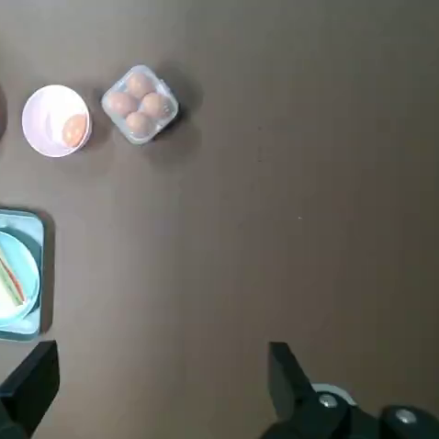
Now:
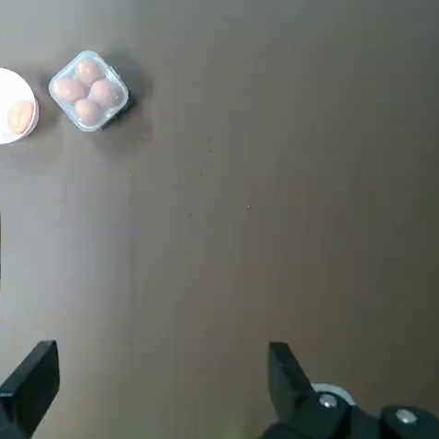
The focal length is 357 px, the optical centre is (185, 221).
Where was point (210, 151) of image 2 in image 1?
[260, 161]
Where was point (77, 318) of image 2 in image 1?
[126, 325]
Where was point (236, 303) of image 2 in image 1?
[285, 317]
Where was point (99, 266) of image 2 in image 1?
[147, 276]
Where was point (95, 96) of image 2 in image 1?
[145, 110]
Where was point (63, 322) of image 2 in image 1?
[112, 329]
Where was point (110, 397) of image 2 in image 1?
[156, 405]
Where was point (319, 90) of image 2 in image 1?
[376, 97]
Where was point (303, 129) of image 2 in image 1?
[358, 138]
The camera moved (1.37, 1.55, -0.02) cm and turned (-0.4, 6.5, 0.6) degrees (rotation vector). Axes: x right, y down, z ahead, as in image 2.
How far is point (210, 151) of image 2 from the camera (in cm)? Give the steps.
Match in image 1: (260, 161)
Lens distortion: small
Corrected for the turn = (260, 161) rotated by (0.4, -6.5, -0.6) degrees = (218, 159)
Disparity in x = 218 − 210 = 8 px, too small to triangulate
Depth by eye ≈ 61.9 cm
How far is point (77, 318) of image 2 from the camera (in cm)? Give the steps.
Match in image 1: (126, 325)
Lens distortion: small
Corrected for the turn = (126, 325) rotated by (0.4, -6.5, -0.6) degrees = (85, 326)
Disparity in x = 85 − 77 = 8 px, too small to triangulate
Depth by eye ≈ 64.9 cm
